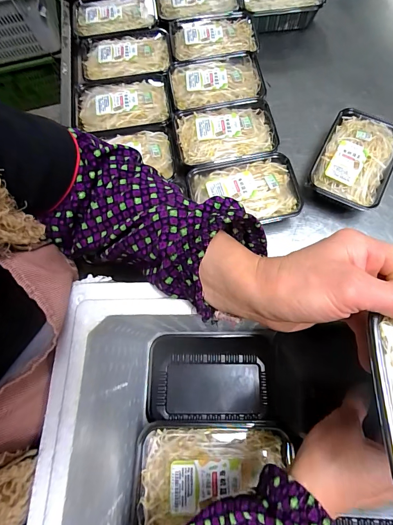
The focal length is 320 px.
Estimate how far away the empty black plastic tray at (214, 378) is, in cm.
43.4
